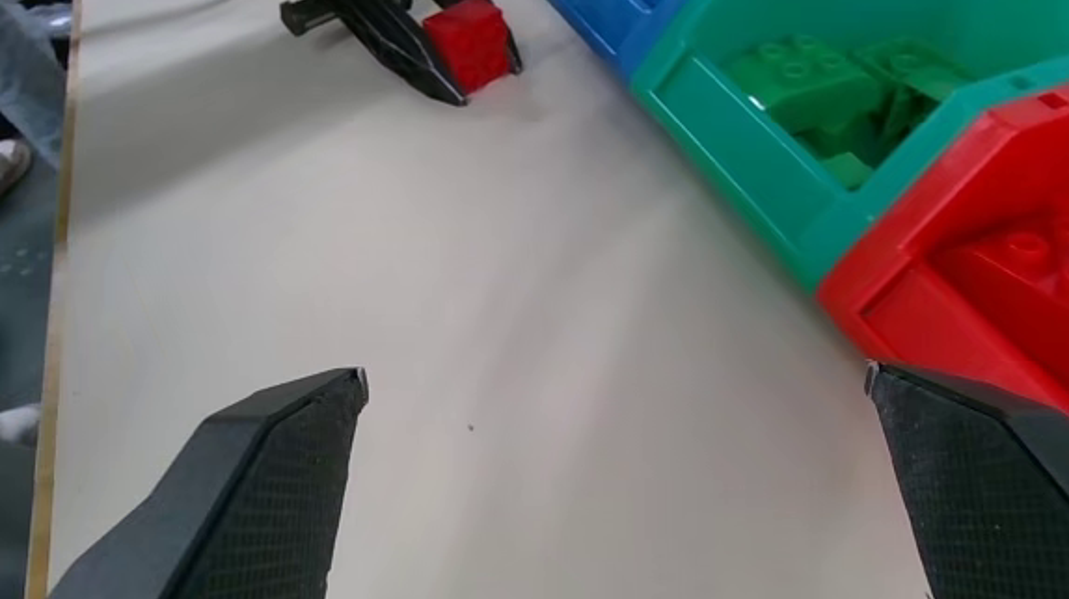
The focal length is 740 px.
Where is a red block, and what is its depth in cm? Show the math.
Position in the image: (470, 34)
Edge pixels: (445, 58), (505, 24)
Size in pixels = sqrt((505 - 445)^2 + (58 - 24)^2) = 69 px
True size ≈ 3.1 cm
Distance from the camera = focal length * true size / size in pixels = 740 * 3.1 / 69 = 33.2 cm
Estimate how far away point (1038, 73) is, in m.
0.198
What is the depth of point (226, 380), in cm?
23.3
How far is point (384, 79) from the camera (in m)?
0.349
